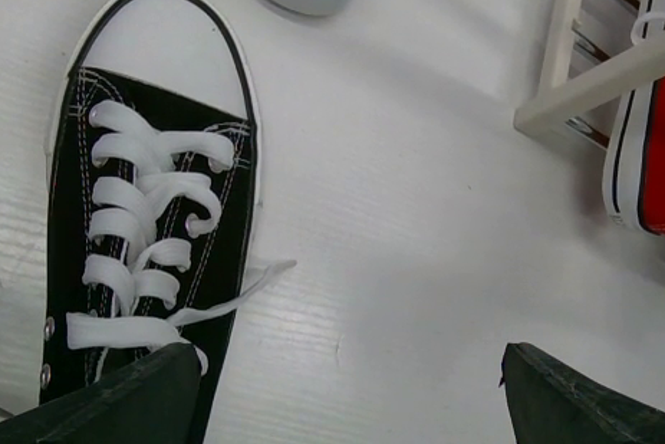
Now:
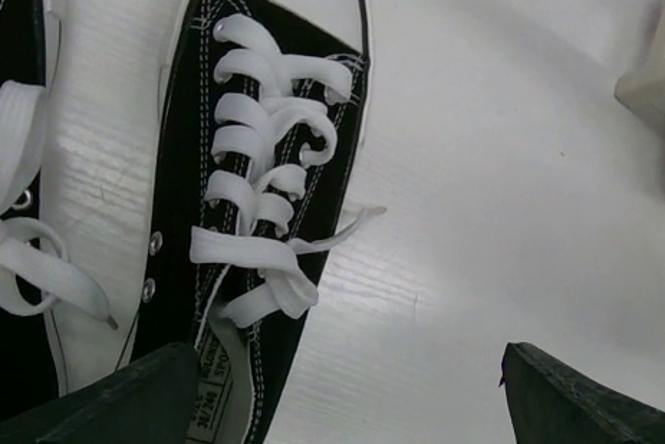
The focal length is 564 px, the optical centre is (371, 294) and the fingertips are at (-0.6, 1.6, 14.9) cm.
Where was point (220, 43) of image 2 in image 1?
[95, 129]
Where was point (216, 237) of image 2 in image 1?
[90, 322]
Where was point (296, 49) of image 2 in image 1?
[173, 126]
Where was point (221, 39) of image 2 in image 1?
[95, 125]
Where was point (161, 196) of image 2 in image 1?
[54, 280]
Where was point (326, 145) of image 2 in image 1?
[210, 214]
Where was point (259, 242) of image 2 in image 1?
[135, 322]
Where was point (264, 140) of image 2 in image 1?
[140, 219]
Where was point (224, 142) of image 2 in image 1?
[99, 226]
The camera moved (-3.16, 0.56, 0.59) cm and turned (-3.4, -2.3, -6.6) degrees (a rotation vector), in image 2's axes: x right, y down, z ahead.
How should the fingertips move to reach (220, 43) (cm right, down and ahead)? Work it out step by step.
Same point in image 1: (95, 129)
Lens distortion: small
With the camera's turn undone = (95, 129) rotated by (3.4, 2.3, 6.6) degrees = (140, 66)
Shift in x = 140 - 220 = -80 px
Pixels from centre = 140 - 371 = -231 px
Depth = (focal length * move right - pixels from centre * move ahead) / shift = (564 * (-3.16) - (-231) * 0.59) / (-80) = (-1782.24 - (-136.29)) / (-80) = -1645.95 / (-80) = 20.6 cm
Right of the camera = (x - centre x) * depth / focal length = (220 - 371) * 20.6 / 564 = -5.5 cm
Down from the camera = (y - centre y) * depth / focal length = (43 - 294) * 20.6 / 564 = -9.2 cm
Offset = (right, down, depth) - fingertips = (-5.5, -9.2, 20.6) - (-0.6, 1.6, 14.9) = (-4.9, -10.8, 5.7) cm
Is that point where the fingertips would close? no
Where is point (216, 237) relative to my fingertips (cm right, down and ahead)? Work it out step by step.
Same point in image 1: (90, 322)
Lens distortion: small
With the camera's turn undone = (90, 322) rotated by (3.4, 2.3, 6.6) degrees = (118, 258)
Shift in x = 118 - 216 = -98 px
Pixels from centre = 118 - 371 = -253 px
Depth = (focal length * move right - pixels from centre * move ahead) / shift = (564 * (-3.16) - (-253) * 0.59) / (-98) = (-1782.24 - (-149.27)) / (-98) = -1632.97 / (-98) = 16.7 cm
Right of the camera = (x - centre x) * depth / focal length = (216 - 371) * 16.7 / 564 = -4.6 cm
Down from the camera = (y - centre y) * depth / focal length = (237 - 294) * 16.7 / 564 = -1.7 cm
Offset = (right, down, depth) - fingertips = (-4.6, -1.7, 16.7) - (-0.6, 1.6, 14.9) = (-4.0, -3.3, 1.8) cm
Is that point where the fingertips would close? no
